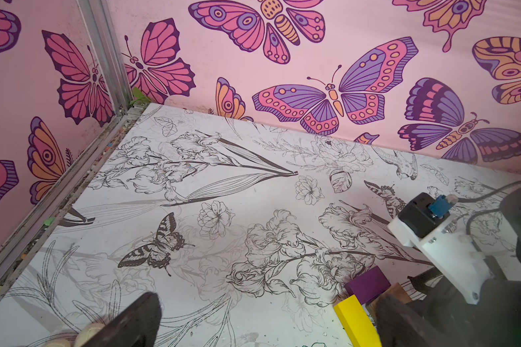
If the right half of the photo were blacked out, could you still see the purple block at 371,283?

no

Where would you grab the yellow rectangular block at 349,310, its left or right side, to pull it out toward the nearest side edge of the image?

right

If the image were rotated by two quarter turns, would the yellow rectangular block at 349,310 sit on the left or right?

left

Which side of the purple block at 371,283 would you tap to send it away from the middle of the picture, right or left?

left

